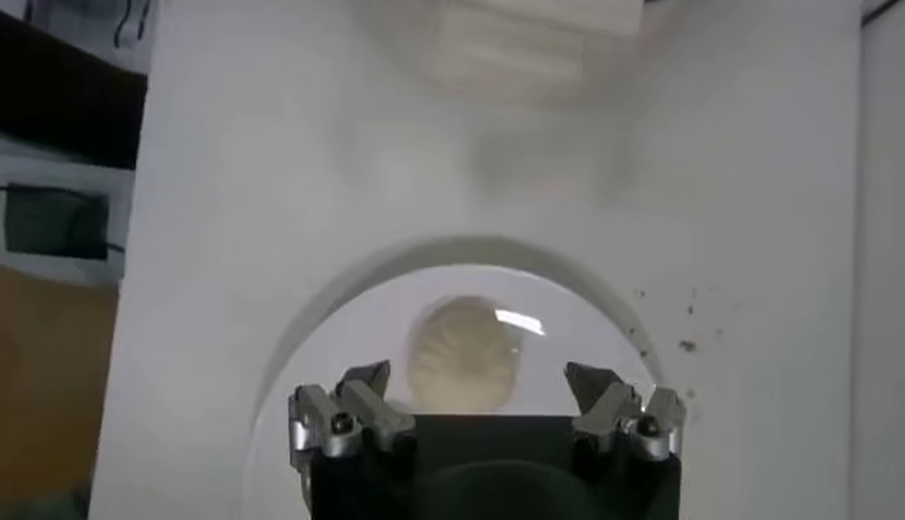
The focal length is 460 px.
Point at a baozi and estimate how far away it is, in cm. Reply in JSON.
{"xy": [463, 353], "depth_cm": 34.5}
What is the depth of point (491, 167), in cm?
36.8
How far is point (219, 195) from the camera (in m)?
0.35
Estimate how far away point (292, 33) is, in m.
0.36
